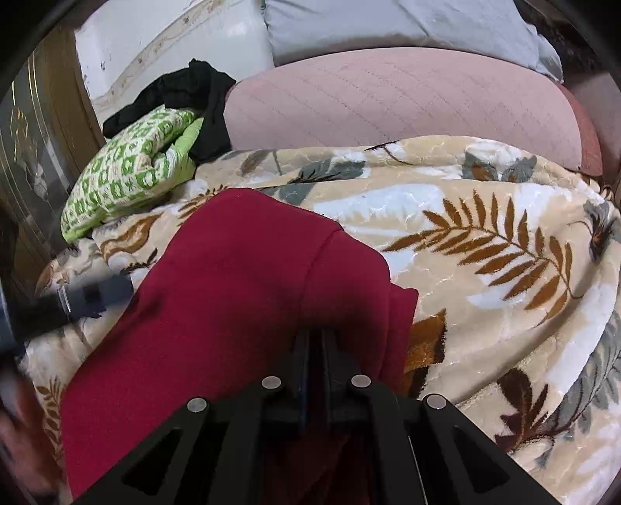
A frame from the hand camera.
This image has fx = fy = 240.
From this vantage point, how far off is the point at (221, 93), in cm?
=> 35.2cm from the camera.
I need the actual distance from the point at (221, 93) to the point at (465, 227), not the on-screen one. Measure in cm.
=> My estimate is 48.5cm.
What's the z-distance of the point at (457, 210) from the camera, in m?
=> The point at (457, 210) sits about 0.180m away.
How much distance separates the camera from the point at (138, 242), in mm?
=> Estimated at 309mm.
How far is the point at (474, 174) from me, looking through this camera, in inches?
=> Looks like 9.2in.
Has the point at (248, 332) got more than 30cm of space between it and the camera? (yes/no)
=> no
